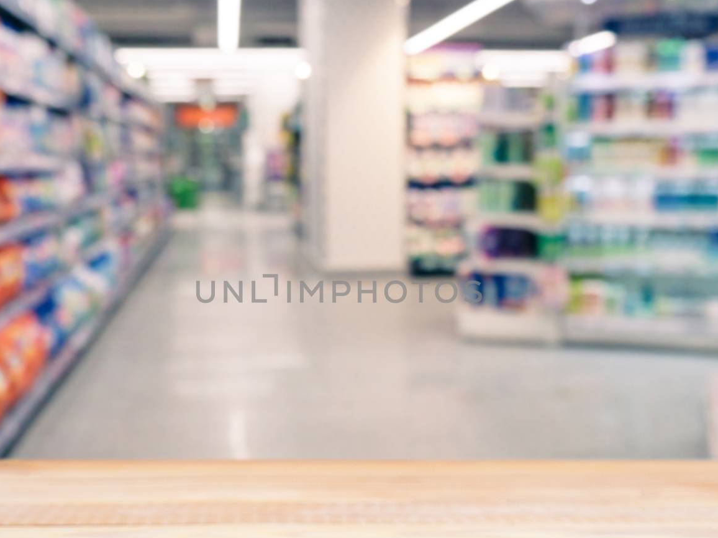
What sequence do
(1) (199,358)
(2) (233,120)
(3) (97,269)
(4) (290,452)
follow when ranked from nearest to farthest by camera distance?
(4) (290,452), (1) (199,358), (3) (97,269), (2) (233,120)

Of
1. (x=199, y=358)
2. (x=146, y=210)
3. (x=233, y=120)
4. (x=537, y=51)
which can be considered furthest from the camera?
(x=233, y=120)

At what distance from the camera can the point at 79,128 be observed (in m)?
6.46

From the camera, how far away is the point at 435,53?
32.8ft

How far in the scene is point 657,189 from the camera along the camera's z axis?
6.33 metres

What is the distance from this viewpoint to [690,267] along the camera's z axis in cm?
615

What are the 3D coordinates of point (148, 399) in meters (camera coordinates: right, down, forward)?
(-1.00, 0.62, 4.76)

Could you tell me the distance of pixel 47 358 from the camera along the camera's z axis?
489 centimetres

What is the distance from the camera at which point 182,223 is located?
19169 millimetres

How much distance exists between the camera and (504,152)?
648 centimetres

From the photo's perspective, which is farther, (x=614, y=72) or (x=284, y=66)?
(x=284, y=66)

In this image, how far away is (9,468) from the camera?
54.5 inches

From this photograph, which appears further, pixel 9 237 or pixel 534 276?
pixel 534 276

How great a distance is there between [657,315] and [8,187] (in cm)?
386

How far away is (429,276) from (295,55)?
34.9ft

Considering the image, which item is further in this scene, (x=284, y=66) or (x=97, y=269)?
(x=284, y=66)

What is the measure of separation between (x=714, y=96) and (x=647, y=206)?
2.45 feet

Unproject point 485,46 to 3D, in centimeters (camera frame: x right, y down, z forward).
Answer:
(253, -446, 2046)

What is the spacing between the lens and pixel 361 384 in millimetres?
5104

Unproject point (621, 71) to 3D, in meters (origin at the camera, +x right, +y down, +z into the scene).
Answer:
(1.58, -1.19, 6.15)

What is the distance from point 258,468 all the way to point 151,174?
11.8 meters

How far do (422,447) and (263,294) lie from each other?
4.72 meters

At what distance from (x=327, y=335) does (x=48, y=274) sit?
1992 millimetres
